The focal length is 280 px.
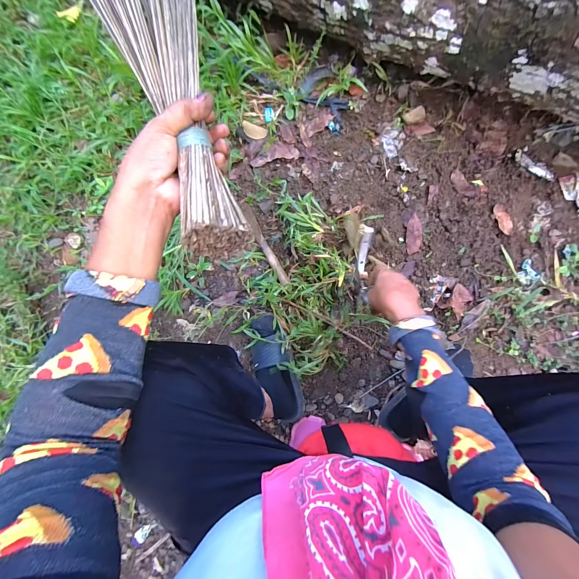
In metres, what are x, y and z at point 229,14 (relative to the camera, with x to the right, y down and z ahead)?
(-0.173, -0.790, 0.795)

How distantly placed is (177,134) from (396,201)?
1.865 feet

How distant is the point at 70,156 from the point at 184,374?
0.839 m

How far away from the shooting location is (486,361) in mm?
644

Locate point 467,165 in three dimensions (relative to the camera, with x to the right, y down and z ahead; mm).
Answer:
(436, -303, 677)

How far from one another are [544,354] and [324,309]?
49.8 cm

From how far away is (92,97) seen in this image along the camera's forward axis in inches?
31.14

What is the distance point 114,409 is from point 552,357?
830mm

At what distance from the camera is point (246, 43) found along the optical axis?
0.686 metres

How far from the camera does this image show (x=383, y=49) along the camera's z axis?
1.998ft

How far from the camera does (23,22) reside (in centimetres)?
83.4

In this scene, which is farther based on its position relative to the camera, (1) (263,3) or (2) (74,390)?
(1) (263,3)

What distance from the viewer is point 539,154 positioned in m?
0.656

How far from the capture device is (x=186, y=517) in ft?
1.105

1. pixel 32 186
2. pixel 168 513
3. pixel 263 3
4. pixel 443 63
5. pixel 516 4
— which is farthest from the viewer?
pixel 32 186

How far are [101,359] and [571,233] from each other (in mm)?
920

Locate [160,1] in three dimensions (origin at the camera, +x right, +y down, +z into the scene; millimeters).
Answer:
(-135, -303, 291)

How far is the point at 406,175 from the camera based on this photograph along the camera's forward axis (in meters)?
0.697

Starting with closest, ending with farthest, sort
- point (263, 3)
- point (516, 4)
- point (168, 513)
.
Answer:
point (168, 513), point (516, 4), point (263, 3)

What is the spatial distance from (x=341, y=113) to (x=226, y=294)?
1.851 ft

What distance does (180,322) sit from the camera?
75.0cm

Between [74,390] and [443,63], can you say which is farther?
[443,63]
